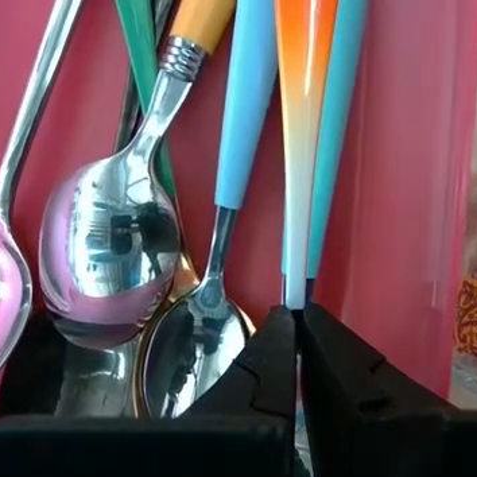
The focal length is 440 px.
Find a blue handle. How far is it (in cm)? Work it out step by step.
Location: (251, 65)
Opposite edges: (225, 101), (267, 106)
Apparent size = sqrt((267 - 225)**2 + (106 - 101)**2) = 42 px
Actual size ~ 1.1 cm
Distance = focal length * actual size / apparent size = 440 * 1.1 / 42 = 11.5 cm
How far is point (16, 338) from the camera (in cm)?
13.0
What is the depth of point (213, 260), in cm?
12.6
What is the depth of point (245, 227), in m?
0.129
